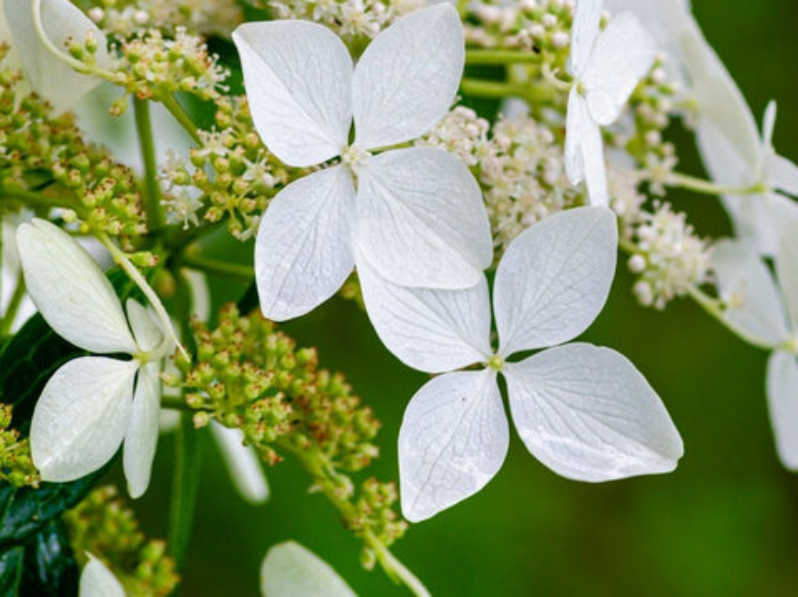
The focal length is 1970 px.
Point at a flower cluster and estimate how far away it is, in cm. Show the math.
Location: (510, 168)
Endpoints: (452, 110), (554, 213)
Apparent span = sqrt((554 - 452)**2 + (213 - 110)**2) = 145 px
Actual span ~ 2.1 cm
Depth = focal length * actual span / apparent span = 1970 * 2.1 / 145 = 28.5 cm
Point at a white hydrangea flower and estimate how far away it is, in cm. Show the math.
Location: (364, 184)
Endpoints: (330, 32), (374, 267)
Apparent span = sqrt((374 - 330)**2 + (267 - 32)**2) = 239 px
Actual span ~ 3.2 cm
Depth = focal length * actual span / apparent span = 1970 * 3.2 / 239 = 26.4 cm
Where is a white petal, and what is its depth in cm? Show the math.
Location: (591, 415)
Endpoints: (505, 370), (679, 458)
Apparent span = sqrt((679 - 505)**2 + (458 - 370)**2) = 195 px
Actual span ~ 2.6 cm
Depth = focal length * actual span / apparent span = 1970 * 2.6 / 195 = 26.3 cm
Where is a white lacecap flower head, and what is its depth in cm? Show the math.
Location: (536, 383)
Endpoints: (400, 436), (613, 274)
Apparent span = sqrt((613 - 400)**2 + (436 - 274)**2) = 268 px
Actual span ~ 3.6 cm
Depth = focal length * actual span / apparent span = 1970 * 3.6 / 268 = 26.5 cm
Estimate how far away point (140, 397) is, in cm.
25.9
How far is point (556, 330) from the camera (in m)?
0.264
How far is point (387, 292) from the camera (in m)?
0.260
